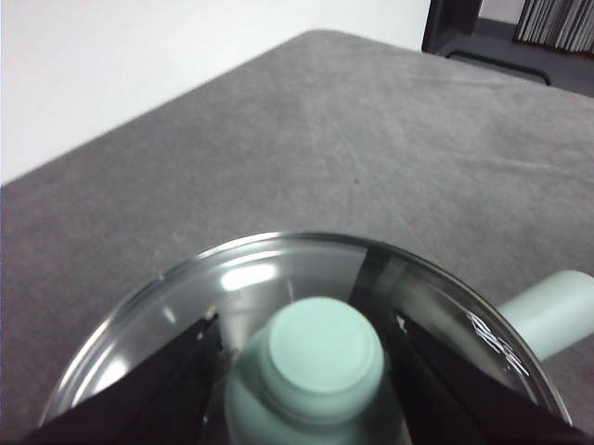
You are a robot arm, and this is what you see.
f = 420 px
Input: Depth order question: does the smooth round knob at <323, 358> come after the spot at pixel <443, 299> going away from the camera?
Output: No.
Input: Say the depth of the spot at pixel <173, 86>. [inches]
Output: About 22.0in.
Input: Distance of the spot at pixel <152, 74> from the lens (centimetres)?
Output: About 52.5cm.
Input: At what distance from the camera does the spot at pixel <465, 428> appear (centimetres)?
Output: About 7.4cm.
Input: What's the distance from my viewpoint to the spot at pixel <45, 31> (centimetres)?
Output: About 40.3cm.
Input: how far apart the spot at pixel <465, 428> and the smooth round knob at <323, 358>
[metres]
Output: About 0.033m.
